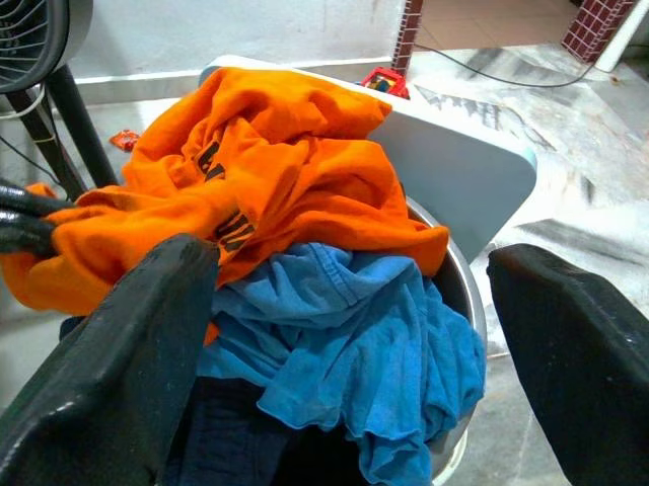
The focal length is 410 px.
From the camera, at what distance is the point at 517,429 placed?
80.5 cm

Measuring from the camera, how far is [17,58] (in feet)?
1.438

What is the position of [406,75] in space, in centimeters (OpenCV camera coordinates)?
(30.4, -60.9, 150.6)

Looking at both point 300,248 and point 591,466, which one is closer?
point 591,466

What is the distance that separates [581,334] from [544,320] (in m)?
0.011

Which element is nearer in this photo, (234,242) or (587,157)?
(234,242)

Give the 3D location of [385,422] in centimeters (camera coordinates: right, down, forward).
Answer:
(3.7, 10.6, 24.1)

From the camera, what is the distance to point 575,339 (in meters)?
0.071

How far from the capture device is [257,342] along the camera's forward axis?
25.7 cm

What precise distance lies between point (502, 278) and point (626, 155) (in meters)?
1.587

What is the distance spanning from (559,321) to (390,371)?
0.191 meters

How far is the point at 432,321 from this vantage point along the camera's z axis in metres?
0.295

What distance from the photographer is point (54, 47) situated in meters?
0.446

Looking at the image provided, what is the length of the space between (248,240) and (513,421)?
0.806 metres

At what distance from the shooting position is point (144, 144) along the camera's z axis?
278mm

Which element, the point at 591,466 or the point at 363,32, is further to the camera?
the point at 363,32

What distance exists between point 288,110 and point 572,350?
211 mm

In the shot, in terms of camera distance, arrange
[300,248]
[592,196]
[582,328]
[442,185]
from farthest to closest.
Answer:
[592,196], [442,185], [300,248], [582,328]

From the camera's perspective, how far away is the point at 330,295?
0.242 meters

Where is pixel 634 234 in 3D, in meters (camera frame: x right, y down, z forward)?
(0.862, -0.019, 1.137)

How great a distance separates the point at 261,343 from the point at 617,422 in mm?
213

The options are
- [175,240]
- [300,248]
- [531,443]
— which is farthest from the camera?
[531,443]

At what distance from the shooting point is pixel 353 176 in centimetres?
27.6
